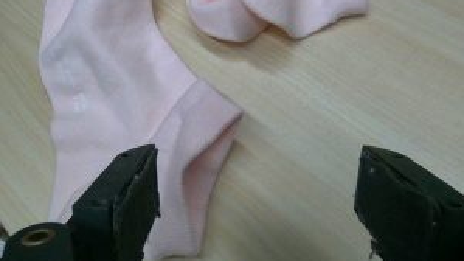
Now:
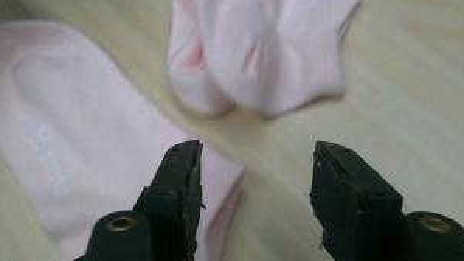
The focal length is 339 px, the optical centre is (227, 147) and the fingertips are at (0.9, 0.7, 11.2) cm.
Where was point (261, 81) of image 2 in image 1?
out of view
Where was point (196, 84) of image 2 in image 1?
[220, 11]
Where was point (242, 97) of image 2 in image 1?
[271, 12]
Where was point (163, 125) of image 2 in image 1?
[179, 70]
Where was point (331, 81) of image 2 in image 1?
out of view
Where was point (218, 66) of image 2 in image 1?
out of view
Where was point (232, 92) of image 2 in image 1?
[261, 7]
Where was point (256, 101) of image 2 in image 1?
[284, 19]
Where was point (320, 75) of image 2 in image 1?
out of view
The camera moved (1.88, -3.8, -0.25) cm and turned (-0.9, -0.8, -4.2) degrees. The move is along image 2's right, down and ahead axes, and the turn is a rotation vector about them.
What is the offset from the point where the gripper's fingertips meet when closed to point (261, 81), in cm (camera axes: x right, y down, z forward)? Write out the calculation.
In image 1: out of view, so can't triangulate
Estimated depth ≈ 15.8 cm
Right of the camera = (x − centre x) × depth ÷ focal length = (261 − 227) × 15.8 ÷ 339 = 1.6 cm
Down from the camera = (y − centre y) × depth ÷ focal length = (81 − 147) × 15.8 ÷ 339 = -3.1 cm
From the fingertips = (right, down, depth) − fingertips = (1.6, -3.1, 15.8) − (0.9, 0.7, 11.2) = (0.7, -3.8, 4.6) cm
Is that point where the fingertips would close? no
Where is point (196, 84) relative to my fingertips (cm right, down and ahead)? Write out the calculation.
In image 1: (220, 11)
Lens distortion: small
Corrected for the turn = (220, 11) rotated by (0.9, 0.8, 4.2) degrees = (235, 5)
Disparity in y = 5 − 84 = -79 px
Pixels from centre = 5 − 147 = -142 px
Depth = (focal length × move down − pixels from centre × move ahead) ÷ disparity = (339 × (-3.8) − (-142) × (-0.25)) ÷ (-79) = (-1288.2 − 35.5) ÷ (-79) = -1323.7 ÷ (-79) = 16.8 cm
Right of the camera = (x − centre x) × depth ÷ focal length = (196 − 227) × 16.8 ÷ 339 = -1.5 cm
Down from the camera = (y − centre y) × depth ÷ focal length = (84 − 147) × 16.8 ÷ 339 = -3.1 cm
From the fingertips = (right, down, depth) − fingertips = (-1.5, -3.1, 16.8) − (0.9, 0.7, 11.2) = (-2.4, -3.8, 5.6) cm
Is that point where the fingertips would close? no
